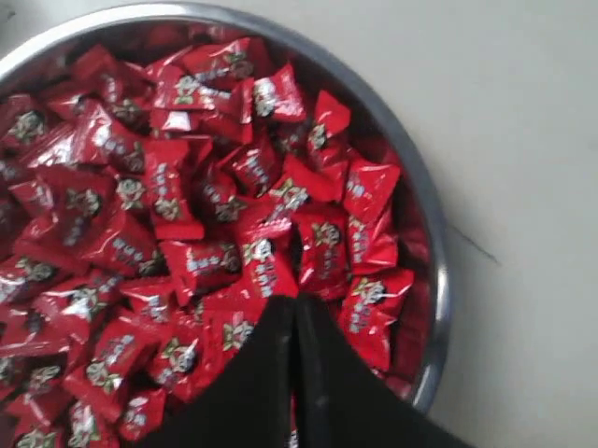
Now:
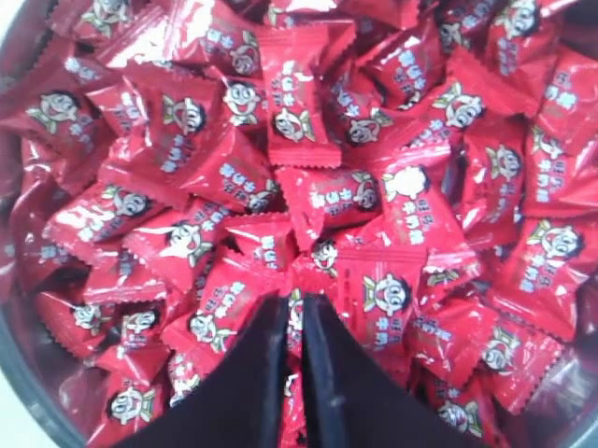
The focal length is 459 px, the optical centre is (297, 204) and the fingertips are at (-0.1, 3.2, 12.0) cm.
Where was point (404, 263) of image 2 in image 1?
[257, 312]
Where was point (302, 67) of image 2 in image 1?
[170, 168]
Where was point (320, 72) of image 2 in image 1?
[186, 171]
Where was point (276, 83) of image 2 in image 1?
[153, 179]
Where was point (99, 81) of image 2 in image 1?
[19, 178]
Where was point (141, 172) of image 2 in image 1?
[48, 246]
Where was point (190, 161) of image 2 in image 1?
[88, 237]
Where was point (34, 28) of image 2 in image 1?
out of view
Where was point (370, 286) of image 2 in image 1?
[229, 330]
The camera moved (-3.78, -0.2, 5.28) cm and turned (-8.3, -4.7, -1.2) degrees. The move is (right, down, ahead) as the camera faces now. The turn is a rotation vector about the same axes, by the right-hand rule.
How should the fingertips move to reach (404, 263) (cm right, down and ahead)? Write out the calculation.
In image 1: (257, 312)
Lens distortion: small
With the camera's turn undone = (257, 312) rotated by (8.3, 4.7, 1.2) degrees = (294, 243)
Shift in x = 294 - 404 = -110 px
Pixels from centre = 294 - 297 = -3 px
Depth = (focal length * move right - pixels from centre * move ahead) / shift = (459 * (-3.78) - (-3) * 5.28) / (-110) = (-1735.02 - (-15.84)) / (-110) = -1719.18 / (-110) = 15.6 cm
Right of the camera = (x - centre x) * depth / focal length = (404 - 297) * 15.6 / 459 = 3.6 cm
Down from the camera = (y - centre y) * depth / focal length = (263 - 204) * 15.6 / 459 = 2.0 cm
From the fingertips = (right, down, depth) - fingertips = (3.6, 2.0, 15.6) - (-0.1, 3.2, 12.0) = (3.7, -1.2, 3.6) cm
Would closing now pinch that exact spot? no
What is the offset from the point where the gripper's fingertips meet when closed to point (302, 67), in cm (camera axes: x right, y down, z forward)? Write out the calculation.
In image 1: (170, 168)
Lens distortion: small
With the camera's turn undone = (170, 168) rotated by (8.3, 4.7, 1.2) degrees = (209, 99)
Shift in x = 209 - 302 = -93 px
Pixels from centre = 209 - 297 = -88 px
Depth = (focal length * move right - pixels from centre * move ahead) / shift = (459 * (-3.78) - (-88) * 5.28) / (-93) = (-1735.02 - (-464.64)) / (-93) = -1270.38 / (-93) = 13.7 cm
Right of the camera = (x - centre x) * depth / focal length = (302 - 297) * 13.7 / 459 = 0.1 cm
Down from the camera = (y - centre y) * depth / focal length = (67 - 204) * 13.7 / 459 = -4.1 cm
From the fingertips = (right, down, depth) - fingertips = (0.1, -4.1, 13.7) - (-0.1, 3.2, 12.0) = (0.2, -7.3, 1.7) cm
Would closing now pinch that exact spot? no
